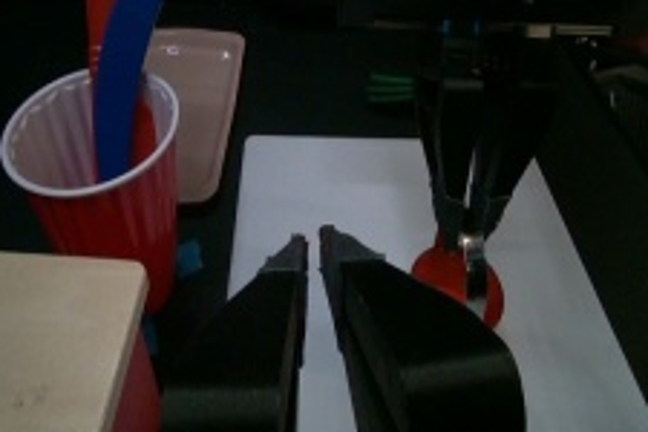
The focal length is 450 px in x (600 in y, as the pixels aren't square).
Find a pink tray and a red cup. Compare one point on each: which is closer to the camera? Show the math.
Pink tray: pixel (203, 67), depth ≈ 48.2 cm
Red cup: pixel (47, 148), depth ≈ 27.3 cm
Depths: 27.3 < 48.2
Answer: red cup
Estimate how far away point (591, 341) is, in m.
0.304
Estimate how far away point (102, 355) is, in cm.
17.6
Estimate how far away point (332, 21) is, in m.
0.550
